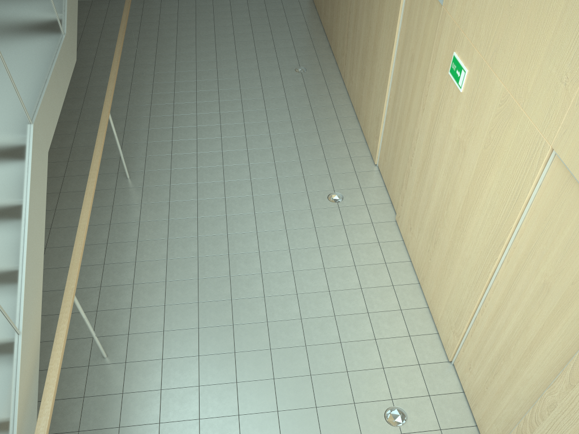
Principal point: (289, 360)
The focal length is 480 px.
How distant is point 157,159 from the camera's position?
607 centimetres

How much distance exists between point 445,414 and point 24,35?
4310 mm

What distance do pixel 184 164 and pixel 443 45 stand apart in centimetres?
337

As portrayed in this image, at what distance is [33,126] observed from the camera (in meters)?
3.47

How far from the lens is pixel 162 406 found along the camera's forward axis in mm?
4013

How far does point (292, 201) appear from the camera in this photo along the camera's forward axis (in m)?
5.59

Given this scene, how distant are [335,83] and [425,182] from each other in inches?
151

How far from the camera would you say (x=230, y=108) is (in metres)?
6.80

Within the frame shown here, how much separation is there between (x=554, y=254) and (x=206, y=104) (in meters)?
5.81

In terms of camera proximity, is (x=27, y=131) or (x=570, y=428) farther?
(x=27, y=131)

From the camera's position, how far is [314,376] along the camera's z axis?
13.7 ft

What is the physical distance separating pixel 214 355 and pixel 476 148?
2635 millimetres

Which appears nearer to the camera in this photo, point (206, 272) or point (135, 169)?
point (206, 272)

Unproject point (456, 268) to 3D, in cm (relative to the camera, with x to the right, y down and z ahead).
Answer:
(136, -75, 394)

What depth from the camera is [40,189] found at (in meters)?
3.49

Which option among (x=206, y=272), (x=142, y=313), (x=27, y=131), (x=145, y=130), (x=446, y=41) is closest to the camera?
(x=27, y=131)

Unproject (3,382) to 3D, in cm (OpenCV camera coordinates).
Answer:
(-165, 12, 277)

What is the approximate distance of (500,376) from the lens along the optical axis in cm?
345

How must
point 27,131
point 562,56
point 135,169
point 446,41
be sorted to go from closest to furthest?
1. point 562,56
2. point 27,131
3. point 446,41
4. point 135,169

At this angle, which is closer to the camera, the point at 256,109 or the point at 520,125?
the point at 520,125

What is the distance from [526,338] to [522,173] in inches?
39.6

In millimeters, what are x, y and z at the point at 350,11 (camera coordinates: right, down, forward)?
(819, -4708, 6474)

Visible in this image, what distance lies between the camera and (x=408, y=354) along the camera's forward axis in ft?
14.2
